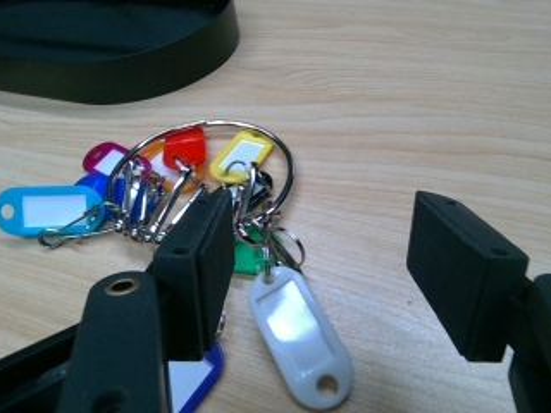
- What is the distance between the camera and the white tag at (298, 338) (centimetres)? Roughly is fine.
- About 12 centimetres.
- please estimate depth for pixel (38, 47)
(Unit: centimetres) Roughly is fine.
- About 31 centimetres.
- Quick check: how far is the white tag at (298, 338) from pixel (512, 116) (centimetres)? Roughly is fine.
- Close to 17 centimetres.
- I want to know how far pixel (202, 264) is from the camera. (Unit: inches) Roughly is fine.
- Somewhere near 3 inches.
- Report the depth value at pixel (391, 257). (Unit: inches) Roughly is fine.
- The camera is 6 inches from pixel (391, 257).
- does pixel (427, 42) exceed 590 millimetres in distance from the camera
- no
